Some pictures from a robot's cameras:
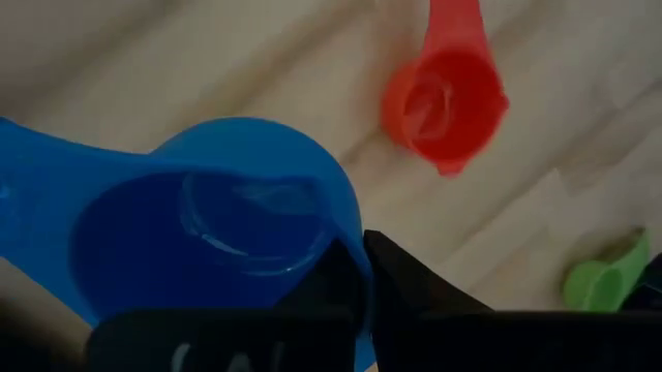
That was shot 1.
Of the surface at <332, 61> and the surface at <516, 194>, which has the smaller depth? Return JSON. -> {"result": "surface at <332, 61>"}
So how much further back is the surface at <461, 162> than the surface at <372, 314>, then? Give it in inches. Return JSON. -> {"result_in": 5.5}
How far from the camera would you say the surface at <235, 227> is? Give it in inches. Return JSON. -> {"result_in": 5.3}
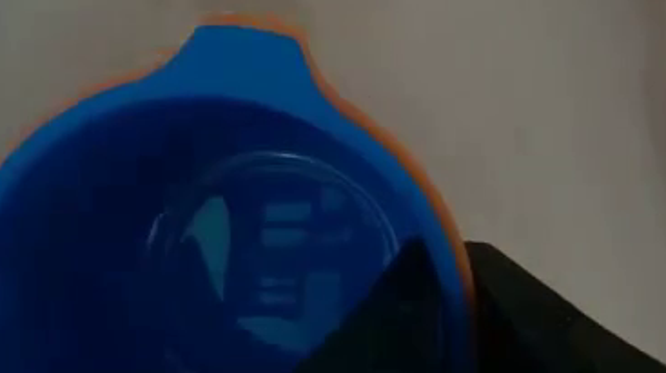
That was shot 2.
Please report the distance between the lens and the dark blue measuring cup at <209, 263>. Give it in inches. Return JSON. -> {"result_in": 5.1}
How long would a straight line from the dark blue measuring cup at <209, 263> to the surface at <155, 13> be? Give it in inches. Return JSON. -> {"result_in": 2.3}
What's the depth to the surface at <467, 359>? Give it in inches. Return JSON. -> {"result_in": 3.3}
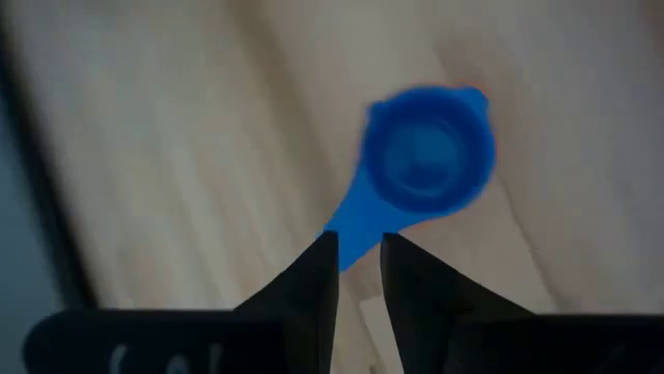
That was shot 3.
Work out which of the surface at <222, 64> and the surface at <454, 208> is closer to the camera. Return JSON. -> {"result": "surface at <454, 208>"}
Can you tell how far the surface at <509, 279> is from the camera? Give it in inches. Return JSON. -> {"result_in": 9.6}
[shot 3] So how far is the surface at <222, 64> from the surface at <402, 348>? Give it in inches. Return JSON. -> {"result_in": 11.4}
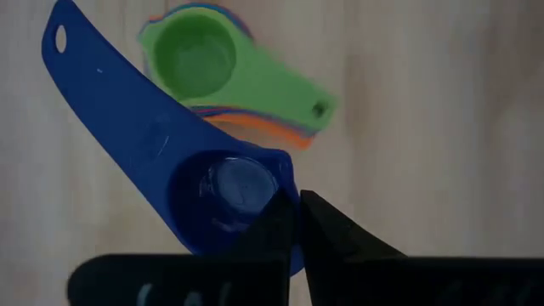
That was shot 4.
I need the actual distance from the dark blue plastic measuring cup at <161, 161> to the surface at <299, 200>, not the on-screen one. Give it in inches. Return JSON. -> {"result_in": 2.0}
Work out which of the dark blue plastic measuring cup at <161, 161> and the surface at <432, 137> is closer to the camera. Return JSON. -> {"result": "dark blue plastic measuring cup at <161, 161>"}
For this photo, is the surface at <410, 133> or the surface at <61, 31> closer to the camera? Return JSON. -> {"result": "surface at <61, 31>"}
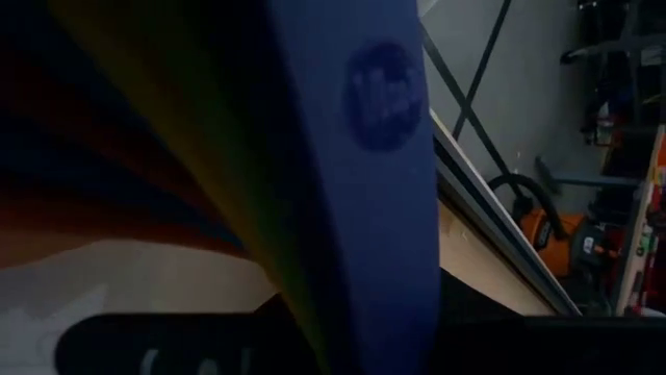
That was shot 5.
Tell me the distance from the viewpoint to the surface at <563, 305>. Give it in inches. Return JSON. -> {"result_in": 17.7}
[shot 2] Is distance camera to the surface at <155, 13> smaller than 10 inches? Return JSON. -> {"result": true}
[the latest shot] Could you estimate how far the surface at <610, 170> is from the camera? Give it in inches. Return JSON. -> {"result_in": 131.9}
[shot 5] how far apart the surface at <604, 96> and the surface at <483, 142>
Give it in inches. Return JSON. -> {"result_in": 89.8}
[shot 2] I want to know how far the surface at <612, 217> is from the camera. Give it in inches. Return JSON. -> {"result_in": 7.2}
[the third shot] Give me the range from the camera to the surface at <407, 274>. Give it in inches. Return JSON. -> {"result_in": 3.1}
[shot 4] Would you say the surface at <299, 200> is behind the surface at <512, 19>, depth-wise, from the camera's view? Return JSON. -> {"result": false}
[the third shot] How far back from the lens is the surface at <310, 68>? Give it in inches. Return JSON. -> {"result_in": 11.0}
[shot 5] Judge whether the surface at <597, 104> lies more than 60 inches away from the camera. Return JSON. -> {"result": true}
